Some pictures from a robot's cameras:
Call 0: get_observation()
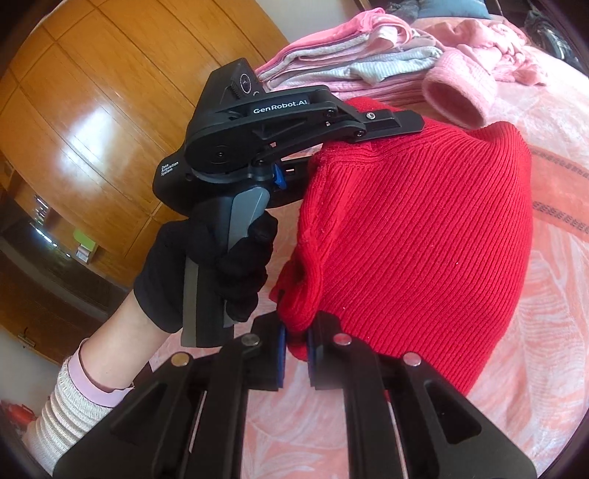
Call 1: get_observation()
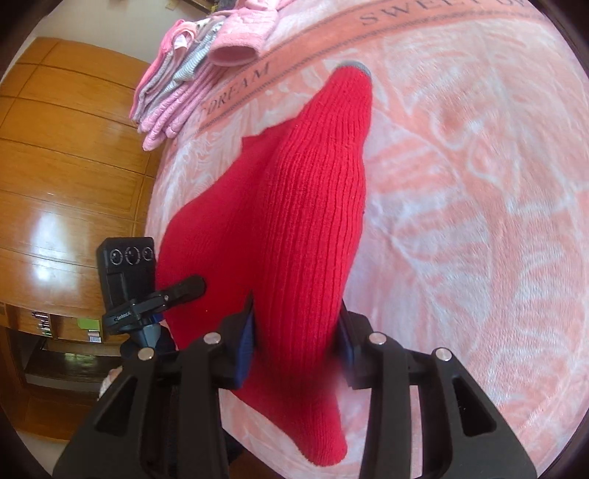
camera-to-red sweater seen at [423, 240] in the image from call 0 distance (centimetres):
11.2
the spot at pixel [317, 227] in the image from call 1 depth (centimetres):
10.2
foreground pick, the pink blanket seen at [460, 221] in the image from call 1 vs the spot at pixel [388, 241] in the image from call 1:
pink blanket seen at [460, 221] in the image from call 1
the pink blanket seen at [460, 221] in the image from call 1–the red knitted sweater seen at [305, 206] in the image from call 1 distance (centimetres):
9.9
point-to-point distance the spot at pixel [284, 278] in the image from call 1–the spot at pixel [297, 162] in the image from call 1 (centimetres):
5.7
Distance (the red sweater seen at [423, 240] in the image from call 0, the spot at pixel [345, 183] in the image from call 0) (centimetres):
5.5
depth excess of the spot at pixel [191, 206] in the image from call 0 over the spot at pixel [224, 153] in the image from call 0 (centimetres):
3.3
